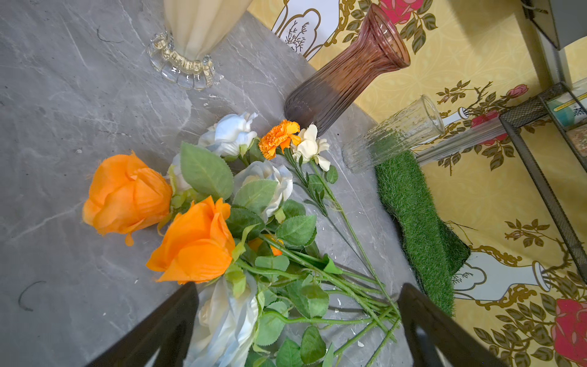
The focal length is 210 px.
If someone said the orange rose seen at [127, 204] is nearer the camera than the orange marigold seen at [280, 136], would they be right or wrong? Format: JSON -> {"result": "right"}
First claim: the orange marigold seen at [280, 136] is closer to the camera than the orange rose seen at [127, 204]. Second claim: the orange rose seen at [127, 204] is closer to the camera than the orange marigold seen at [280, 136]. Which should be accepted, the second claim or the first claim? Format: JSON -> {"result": "the second claim"}
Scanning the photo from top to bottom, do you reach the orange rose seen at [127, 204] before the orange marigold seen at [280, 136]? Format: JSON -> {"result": "no"}
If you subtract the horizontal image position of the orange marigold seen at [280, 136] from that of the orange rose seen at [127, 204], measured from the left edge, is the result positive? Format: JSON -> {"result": "no"}
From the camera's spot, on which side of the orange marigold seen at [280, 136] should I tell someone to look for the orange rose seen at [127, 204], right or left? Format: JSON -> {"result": "left"}
